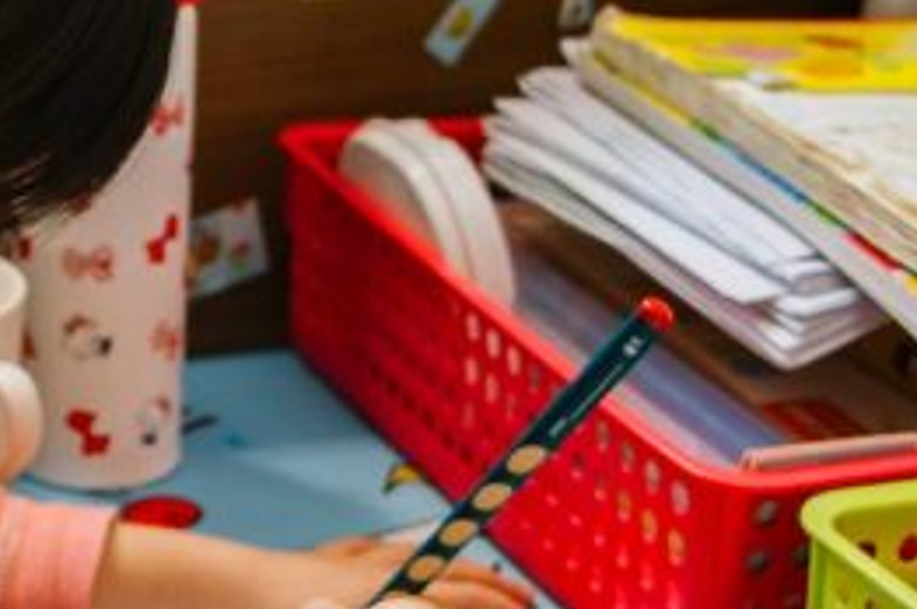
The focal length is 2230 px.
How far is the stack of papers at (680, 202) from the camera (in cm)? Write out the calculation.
Endpoints: (495, 101), (842, 349)
Actual size ≈ 18.0 cm
Apparent size = √((842 − 495)² + (349 − 101)²) = 427 px
Depth = focal length × actual size ÷ apparent size = 2230 × 18.0 ÷ 427 = 94.0 cm
